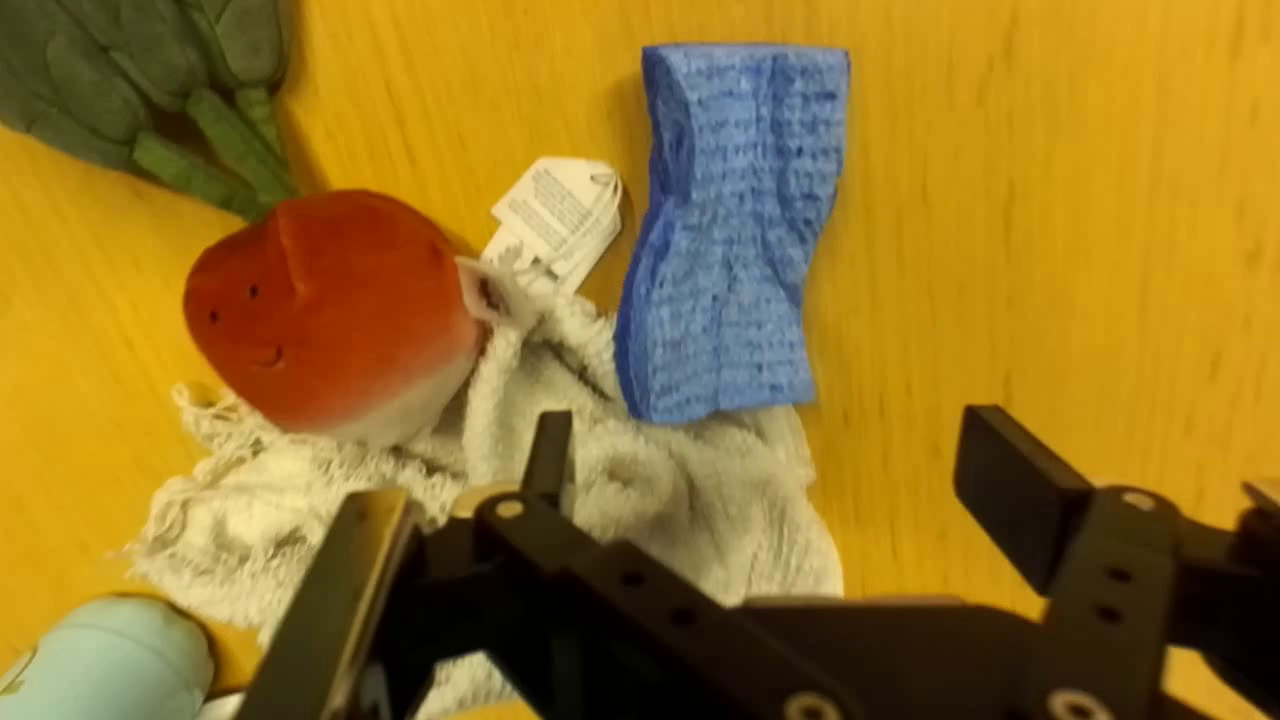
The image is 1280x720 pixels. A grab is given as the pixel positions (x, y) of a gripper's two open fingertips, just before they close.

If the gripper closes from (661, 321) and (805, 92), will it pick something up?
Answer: No

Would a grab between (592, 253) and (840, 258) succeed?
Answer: Yes

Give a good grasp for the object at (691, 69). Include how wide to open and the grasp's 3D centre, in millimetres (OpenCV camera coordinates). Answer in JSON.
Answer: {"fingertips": [[598, 221], [855, 232]], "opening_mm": 80, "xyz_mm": [26, -42, 230]}

